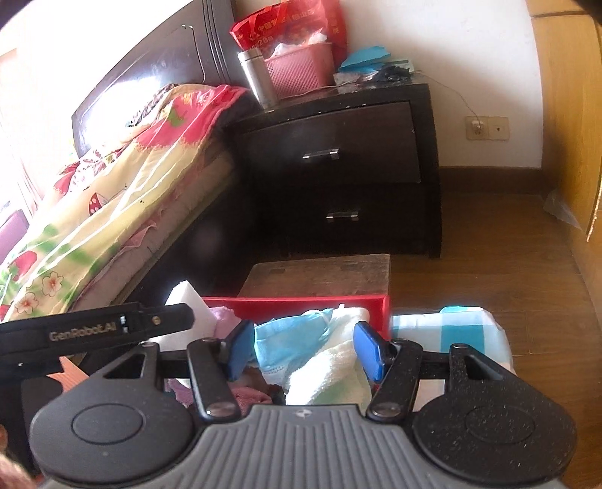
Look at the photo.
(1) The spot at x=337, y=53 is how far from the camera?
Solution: 0.705 m from the camera.
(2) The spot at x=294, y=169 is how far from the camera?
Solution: 0.693 m from the camera.
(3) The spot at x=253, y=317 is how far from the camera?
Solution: 0.365 m from the camera.
